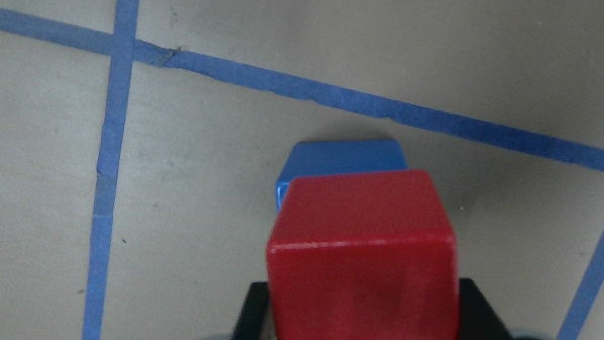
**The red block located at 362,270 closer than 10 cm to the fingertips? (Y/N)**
Y

